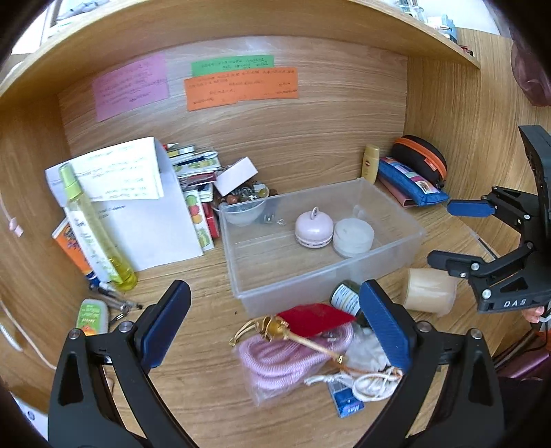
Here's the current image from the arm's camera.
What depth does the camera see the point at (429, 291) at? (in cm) 19.1 cm
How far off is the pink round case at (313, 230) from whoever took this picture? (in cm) 31.6 cm
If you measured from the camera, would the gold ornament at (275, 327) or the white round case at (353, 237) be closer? the gold ornament
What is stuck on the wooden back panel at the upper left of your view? Colored paper notes
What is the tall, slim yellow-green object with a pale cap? It is a bottle.
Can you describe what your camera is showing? A cluttered wooden shelf or desk holds a translucent plastic bin with two round containers in it, surrounded by papers, a green bottle, bundled cord and other small items, with black gripper parts in view.
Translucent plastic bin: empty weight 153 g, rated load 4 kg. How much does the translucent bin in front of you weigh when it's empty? 153 g
